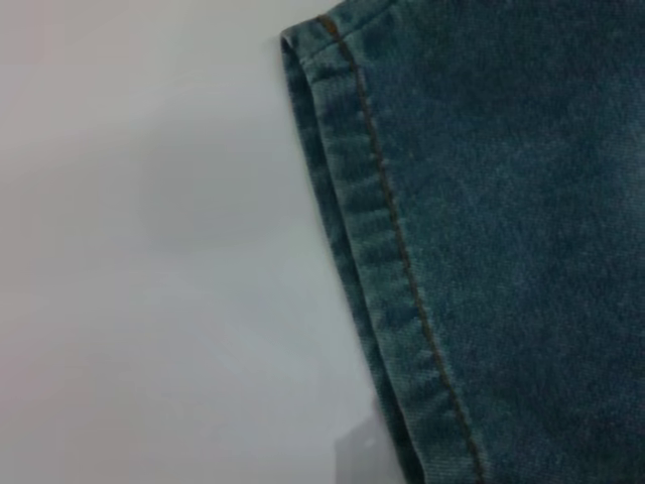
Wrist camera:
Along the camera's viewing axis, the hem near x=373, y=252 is 19 cm out.
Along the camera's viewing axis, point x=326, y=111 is 20 cm out.
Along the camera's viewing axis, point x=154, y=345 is 21 cm out.
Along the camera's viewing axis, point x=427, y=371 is 19 cm out.
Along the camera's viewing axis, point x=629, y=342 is 17 cm out.
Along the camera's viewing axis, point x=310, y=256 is 20 cm out.
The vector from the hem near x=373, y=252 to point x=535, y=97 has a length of 7 cm.
